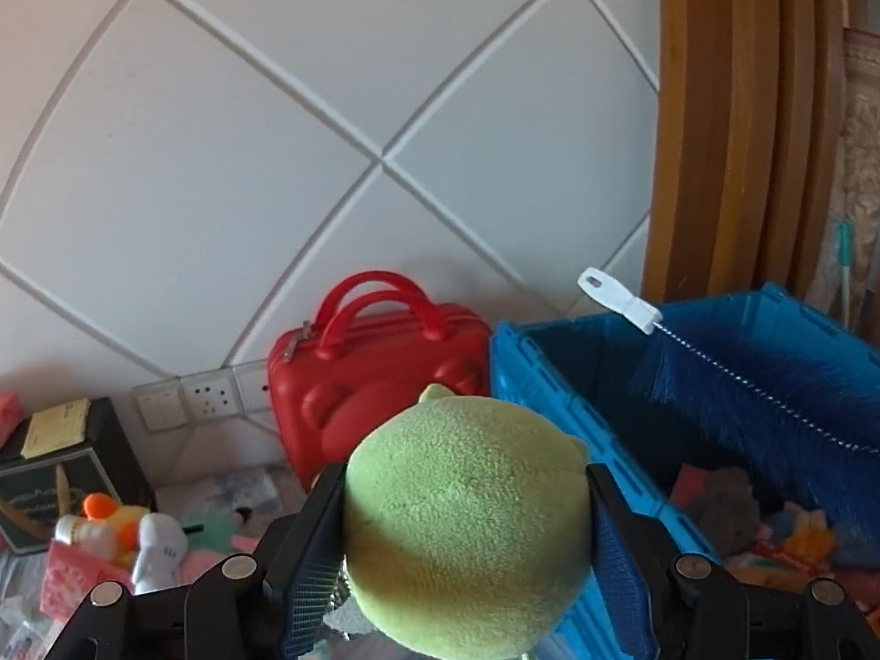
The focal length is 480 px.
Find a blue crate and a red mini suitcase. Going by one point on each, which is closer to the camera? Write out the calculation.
Blue crate: pixel (556, 374), depth ≈ 38.2 cm
Red mini suitcase: pixel (375, 374), depth ≈ 56.3 cm
Compare the depths: 38.2 < 56.3
Closer to the camera: blue crate
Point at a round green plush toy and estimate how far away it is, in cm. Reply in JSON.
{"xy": [466, 531], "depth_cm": 9.1}
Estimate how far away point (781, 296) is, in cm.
53.9
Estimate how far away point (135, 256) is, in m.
0.52
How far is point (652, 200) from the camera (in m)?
0.73
